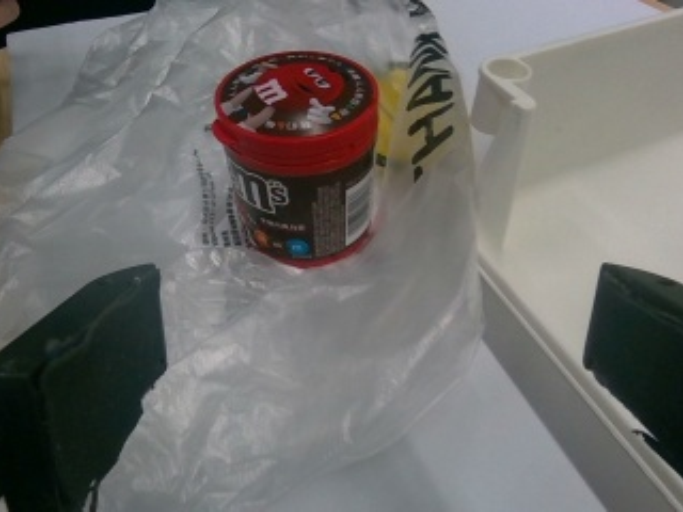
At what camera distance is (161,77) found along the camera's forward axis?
0.874 ft

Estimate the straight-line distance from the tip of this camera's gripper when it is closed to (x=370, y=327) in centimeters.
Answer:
4.3

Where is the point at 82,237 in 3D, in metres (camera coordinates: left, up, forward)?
(0.100, 0.007, 0.175)

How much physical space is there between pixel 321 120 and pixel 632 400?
0.412ft

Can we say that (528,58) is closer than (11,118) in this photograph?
Yes

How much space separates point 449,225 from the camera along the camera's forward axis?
0.548 feet

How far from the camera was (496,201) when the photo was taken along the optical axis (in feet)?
0.615

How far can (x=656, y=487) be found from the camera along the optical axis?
0.444ft

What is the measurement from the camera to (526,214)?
235 mm

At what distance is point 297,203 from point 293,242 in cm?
2.3

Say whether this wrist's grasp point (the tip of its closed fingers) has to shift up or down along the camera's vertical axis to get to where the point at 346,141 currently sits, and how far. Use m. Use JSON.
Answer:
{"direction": "up", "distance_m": 0.050}

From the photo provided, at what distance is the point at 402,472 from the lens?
16.1 centimetres

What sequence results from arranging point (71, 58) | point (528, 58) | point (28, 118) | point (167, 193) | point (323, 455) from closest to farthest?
1. point (323, 455)
2. point (528, 58)
3. point (167, 193)
4. point (28, 118)
5. point (71, 58)

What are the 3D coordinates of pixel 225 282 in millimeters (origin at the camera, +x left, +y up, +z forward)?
(47, -11, 185)

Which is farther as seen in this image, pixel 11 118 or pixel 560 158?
pixel 11 118

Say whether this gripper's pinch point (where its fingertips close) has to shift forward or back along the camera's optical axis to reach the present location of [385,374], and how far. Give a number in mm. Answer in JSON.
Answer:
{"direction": "forward", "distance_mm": 22}

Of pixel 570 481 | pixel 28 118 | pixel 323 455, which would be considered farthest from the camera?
pixel 28 118

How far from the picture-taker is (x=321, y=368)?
14.8 cm

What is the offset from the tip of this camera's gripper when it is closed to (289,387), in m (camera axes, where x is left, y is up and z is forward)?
(0.024, -0.033, 0.035)

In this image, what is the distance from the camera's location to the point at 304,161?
0.547ft

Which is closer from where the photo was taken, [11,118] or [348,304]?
[348,304]

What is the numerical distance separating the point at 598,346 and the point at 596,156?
0.644ft

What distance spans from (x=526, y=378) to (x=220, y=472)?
0.115m

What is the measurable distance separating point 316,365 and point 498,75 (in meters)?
0.130

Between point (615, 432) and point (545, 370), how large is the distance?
29mm

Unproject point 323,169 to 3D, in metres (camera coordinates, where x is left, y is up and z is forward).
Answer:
(0.007, 0.032, 0.171)

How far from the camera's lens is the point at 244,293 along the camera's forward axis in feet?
0.609
